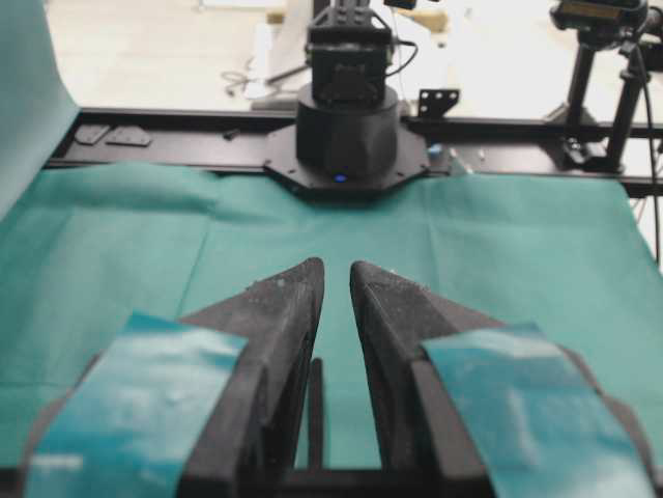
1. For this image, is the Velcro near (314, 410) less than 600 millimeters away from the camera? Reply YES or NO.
YES
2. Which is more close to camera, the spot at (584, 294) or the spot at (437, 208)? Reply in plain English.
Of the spot at (584, 294) and the spot at (437, 208), nearest the camera position is the spot at (584, 294).
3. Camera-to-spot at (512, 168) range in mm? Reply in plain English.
The spot at (512, 168) lies at roughly 870 millimeters from the camera.
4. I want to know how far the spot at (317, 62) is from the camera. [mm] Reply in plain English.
The picture puts the spot at (317, 62) at a depth of 745 millimeters.
